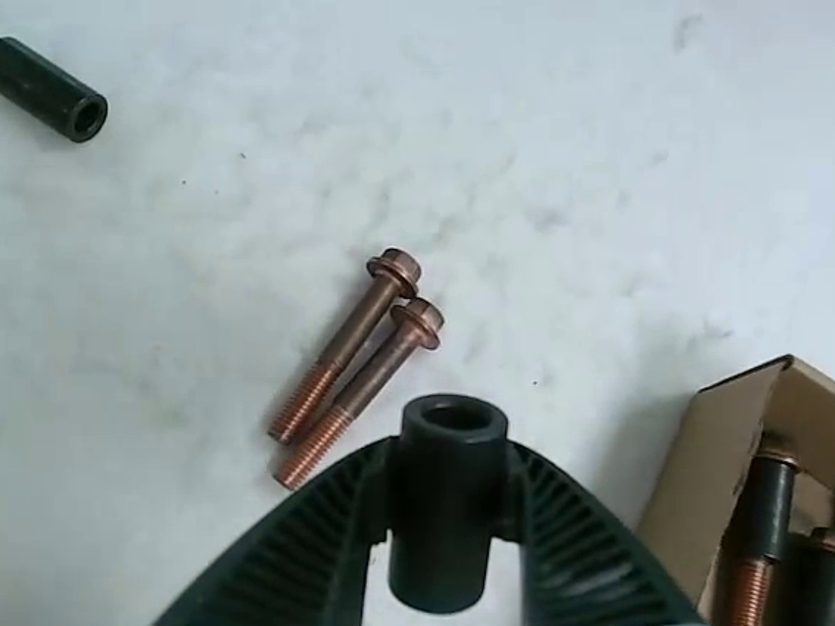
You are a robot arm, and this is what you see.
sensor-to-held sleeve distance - 12.0 cm
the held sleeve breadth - 2.2 cm
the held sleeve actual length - 4.2 cm
